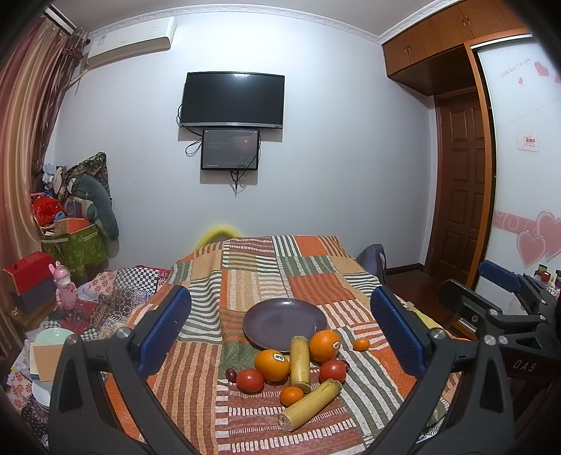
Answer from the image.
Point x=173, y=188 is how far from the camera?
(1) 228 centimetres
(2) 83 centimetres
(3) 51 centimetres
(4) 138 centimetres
4
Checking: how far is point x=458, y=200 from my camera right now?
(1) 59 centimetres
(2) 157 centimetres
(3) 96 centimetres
2
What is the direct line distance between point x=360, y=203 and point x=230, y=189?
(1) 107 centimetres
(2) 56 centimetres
1
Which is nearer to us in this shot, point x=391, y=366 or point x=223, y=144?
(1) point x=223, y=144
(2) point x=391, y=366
2
